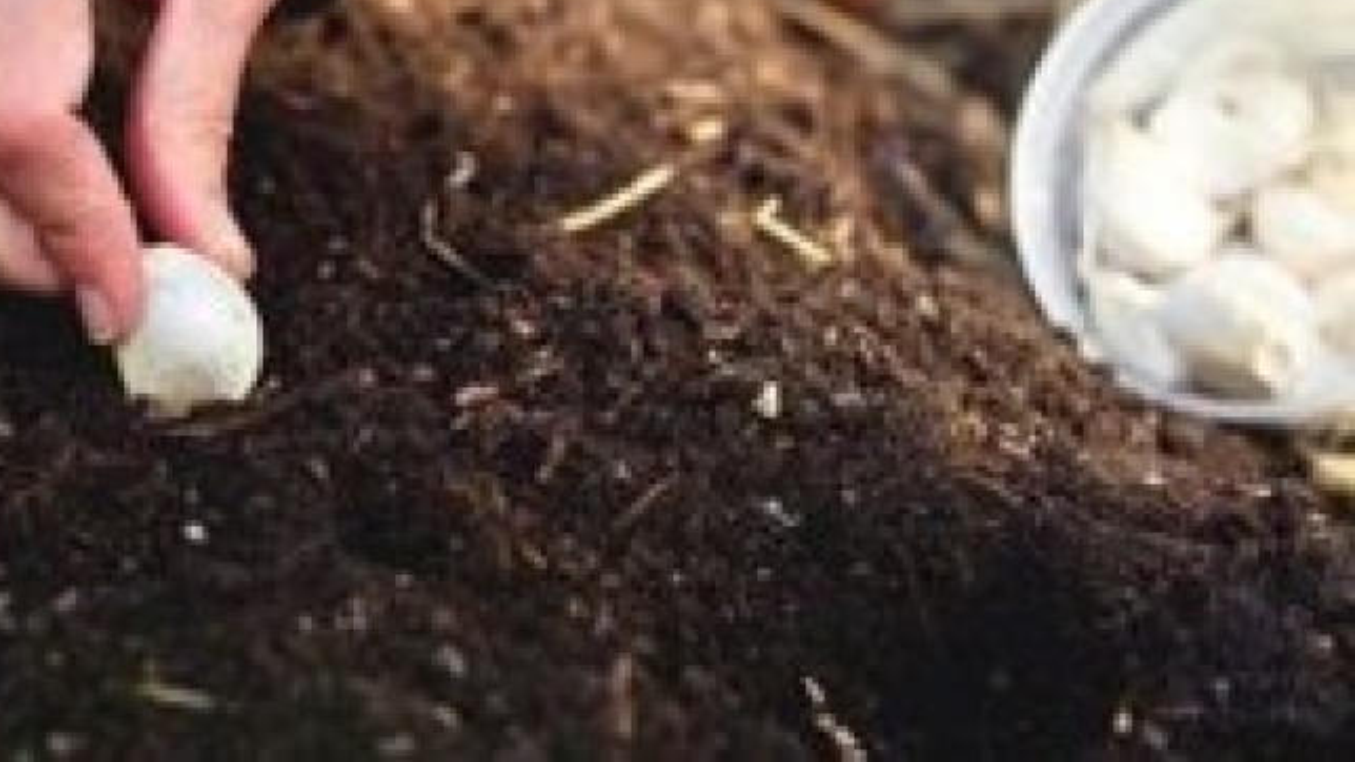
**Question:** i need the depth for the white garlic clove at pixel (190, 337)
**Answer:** 0.886 m

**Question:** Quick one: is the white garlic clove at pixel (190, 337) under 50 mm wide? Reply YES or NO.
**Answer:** YES

